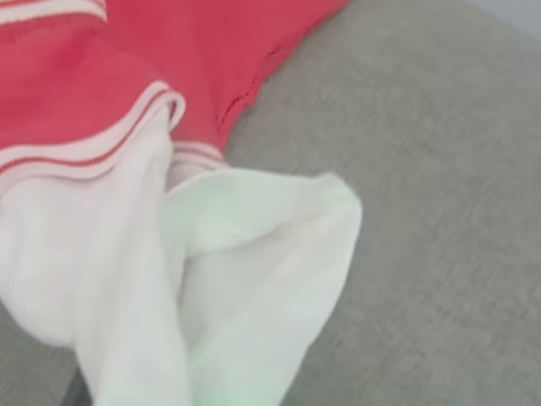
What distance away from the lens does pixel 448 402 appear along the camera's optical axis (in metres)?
0.211

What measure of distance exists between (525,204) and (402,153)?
4.9cm

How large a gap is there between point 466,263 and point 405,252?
2.2 centimetres

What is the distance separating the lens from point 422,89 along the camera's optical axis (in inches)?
11.59

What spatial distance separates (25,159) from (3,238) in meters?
0.026

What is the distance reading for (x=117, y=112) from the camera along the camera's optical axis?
0.581ft

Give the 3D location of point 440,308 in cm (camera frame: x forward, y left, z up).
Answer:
(22.9, -5.5, -3.6)

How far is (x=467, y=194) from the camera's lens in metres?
0.263

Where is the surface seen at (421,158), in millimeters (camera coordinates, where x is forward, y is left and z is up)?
(267, -56, 17)

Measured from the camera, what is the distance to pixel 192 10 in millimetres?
260

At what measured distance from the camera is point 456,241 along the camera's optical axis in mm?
248

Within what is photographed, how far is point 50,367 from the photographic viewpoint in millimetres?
182

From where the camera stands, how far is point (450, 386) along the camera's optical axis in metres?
0.214

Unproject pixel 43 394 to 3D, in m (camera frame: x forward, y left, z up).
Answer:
(0.177, 0.068, -0.058)

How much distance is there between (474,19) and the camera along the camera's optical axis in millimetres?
339
